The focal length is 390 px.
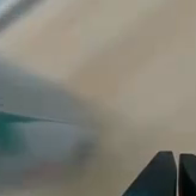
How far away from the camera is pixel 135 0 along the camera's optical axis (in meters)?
0.240

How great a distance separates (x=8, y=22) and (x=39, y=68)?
0.041 m

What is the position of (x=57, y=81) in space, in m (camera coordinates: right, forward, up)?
(-0.024, 0.246, 0.010)

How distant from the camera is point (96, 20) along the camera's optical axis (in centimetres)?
24.5

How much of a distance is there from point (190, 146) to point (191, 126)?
0.039 feet

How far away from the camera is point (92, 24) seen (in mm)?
245

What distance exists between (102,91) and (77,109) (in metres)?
0.019

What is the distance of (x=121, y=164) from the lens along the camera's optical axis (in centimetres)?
23.0

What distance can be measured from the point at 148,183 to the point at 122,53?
162mm

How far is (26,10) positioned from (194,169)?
19.8 centimetres

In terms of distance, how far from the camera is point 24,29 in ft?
0.842

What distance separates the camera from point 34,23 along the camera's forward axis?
0.255 m

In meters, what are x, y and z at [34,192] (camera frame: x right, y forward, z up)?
(-0.038, 0.240, -0.058)

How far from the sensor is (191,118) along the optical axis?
0.732ft

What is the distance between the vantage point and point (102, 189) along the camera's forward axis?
9.10 inches

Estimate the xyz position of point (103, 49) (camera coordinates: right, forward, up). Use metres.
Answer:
(0.004, 0.241, 0.030)

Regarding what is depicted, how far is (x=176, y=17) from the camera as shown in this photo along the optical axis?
233 millimetres
